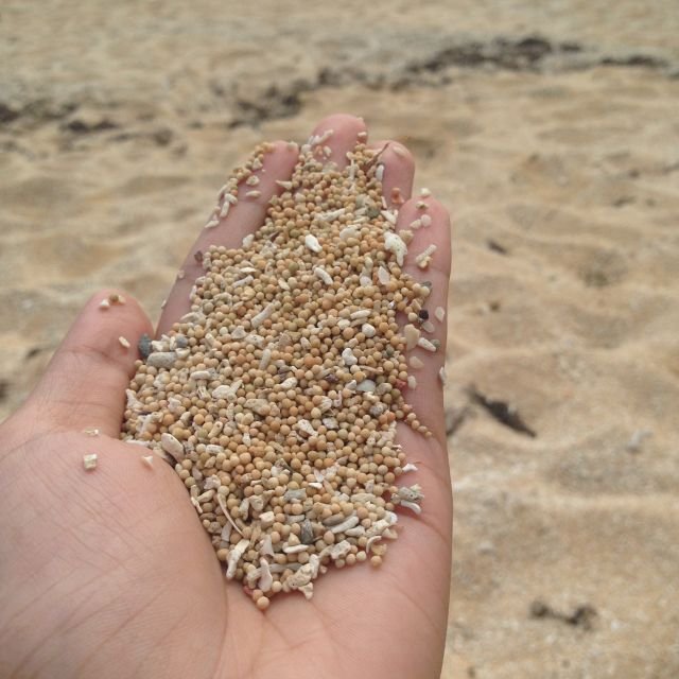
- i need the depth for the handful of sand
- approx. 28.6 centimetres
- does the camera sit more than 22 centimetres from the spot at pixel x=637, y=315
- yep
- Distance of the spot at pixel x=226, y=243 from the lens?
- approx. 32.8 centimetres
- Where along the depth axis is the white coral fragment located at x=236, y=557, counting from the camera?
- approx. 25.8 centimetres
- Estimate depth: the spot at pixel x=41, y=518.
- approx. 24.2 centimetres
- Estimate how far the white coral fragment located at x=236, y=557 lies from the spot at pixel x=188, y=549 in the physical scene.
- approx. 1.4 centimetres
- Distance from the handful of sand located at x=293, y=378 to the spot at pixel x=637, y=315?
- approx. 14.3 centimetres
